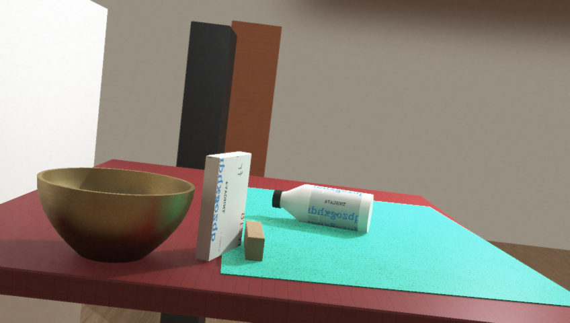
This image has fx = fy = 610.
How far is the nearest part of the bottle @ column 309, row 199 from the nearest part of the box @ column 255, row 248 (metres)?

0.152 meters

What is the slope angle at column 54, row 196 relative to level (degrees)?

81 degrees

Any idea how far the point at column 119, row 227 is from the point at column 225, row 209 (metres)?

0.146 meters

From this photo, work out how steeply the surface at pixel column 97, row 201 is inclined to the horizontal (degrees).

85 degrees

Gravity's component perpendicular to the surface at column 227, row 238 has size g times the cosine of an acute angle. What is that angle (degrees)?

90 degrees

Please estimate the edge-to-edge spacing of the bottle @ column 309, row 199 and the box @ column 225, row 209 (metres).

0.188 meters

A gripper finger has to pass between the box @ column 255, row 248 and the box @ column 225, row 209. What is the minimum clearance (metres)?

0.004 meters

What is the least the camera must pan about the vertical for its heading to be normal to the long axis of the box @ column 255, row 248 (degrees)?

85 degrees

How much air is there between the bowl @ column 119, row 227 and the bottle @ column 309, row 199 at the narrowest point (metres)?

0.261 meters

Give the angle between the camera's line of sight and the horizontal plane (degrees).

6 degrees

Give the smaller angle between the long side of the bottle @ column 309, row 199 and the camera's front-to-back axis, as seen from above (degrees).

77 degrees

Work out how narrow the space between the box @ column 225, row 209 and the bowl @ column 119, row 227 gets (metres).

0.008 meters

